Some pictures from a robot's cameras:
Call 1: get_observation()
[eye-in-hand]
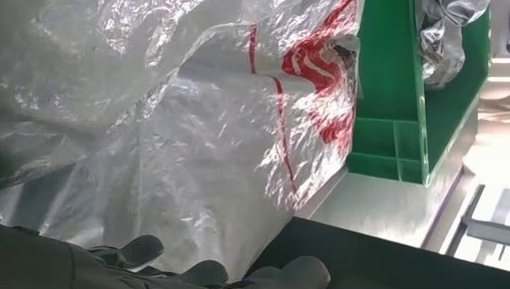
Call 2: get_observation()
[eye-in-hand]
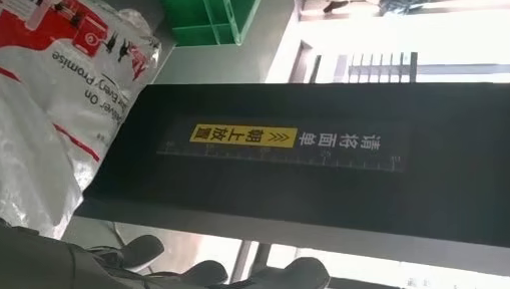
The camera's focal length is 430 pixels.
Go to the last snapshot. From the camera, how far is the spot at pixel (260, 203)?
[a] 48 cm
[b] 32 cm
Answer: [b] 32 cm
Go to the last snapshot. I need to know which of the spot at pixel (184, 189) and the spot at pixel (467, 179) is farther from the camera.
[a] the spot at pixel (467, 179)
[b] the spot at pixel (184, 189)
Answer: [b] the spot at pixel (184, 189)
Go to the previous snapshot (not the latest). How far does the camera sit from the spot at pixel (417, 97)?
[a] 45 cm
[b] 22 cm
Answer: [a] 45 cm
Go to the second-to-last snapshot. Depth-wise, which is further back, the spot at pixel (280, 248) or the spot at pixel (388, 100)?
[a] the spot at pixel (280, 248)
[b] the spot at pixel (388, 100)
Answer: [b] the spot at pixel (388, 100)
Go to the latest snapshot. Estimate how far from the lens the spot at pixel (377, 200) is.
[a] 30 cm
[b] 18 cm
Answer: [a] 30 cm
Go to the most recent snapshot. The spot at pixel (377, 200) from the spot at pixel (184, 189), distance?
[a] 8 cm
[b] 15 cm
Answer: [b] 15 cm
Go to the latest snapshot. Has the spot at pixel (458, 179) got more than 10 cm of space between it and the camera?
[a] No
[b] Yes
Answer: [b] Yes
